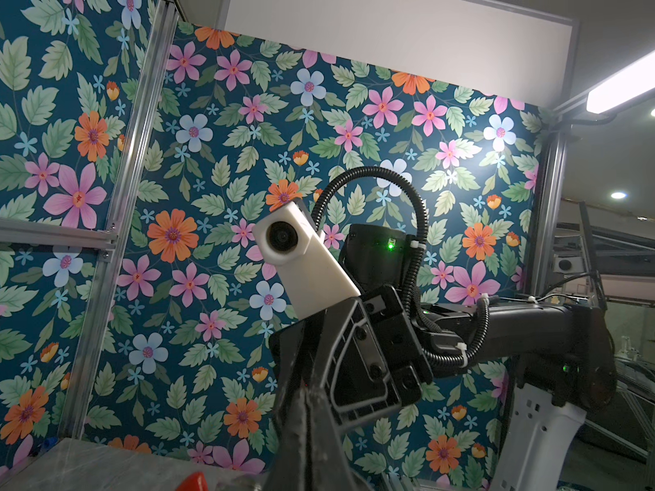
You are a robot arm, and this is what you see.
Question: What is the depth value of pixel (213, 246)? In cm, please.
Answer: 63.5 centimetres

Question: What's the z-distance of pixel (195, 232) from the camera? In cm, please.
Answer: 63.2 centimetres

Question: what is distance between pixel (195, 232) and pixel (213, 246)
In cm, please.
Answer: 5.3 centimetres

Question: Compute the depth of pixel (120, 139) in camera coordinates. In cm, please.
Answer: 58.4 centimetres

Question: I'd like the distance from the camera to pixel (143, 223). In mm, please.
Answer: 620 millimetres

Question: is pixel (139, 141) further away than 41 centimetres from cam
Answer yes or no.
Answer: yes

